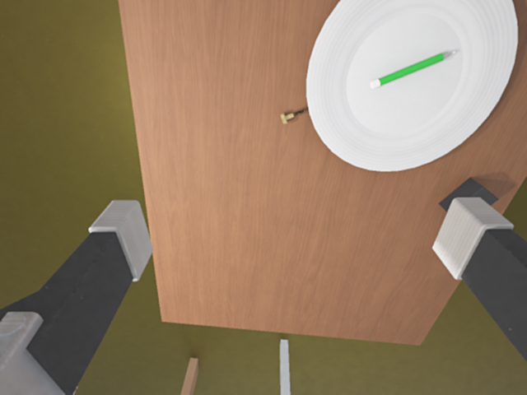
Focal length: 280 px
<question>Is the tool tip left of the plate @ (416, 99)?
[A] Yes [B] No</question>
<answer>A</answer>
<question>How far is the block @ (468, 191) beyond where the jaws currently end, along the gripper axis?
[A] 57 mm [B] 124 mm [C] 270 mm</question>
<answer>C</answer>
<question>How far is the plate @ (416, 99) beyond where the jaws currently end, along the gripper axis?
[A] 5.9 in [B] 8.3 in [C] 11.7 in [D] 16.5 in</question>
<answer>C</answer>
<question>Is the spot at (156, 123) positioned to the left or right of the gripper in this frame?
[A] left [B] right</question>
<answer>A</answer>
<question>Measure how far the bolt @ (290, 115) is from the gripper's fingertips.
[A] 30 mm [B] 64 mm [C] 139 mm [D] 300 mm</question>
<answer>D</answer>
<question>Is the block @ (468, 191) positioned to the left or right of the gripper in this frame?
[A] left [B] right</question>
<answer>B</answer>
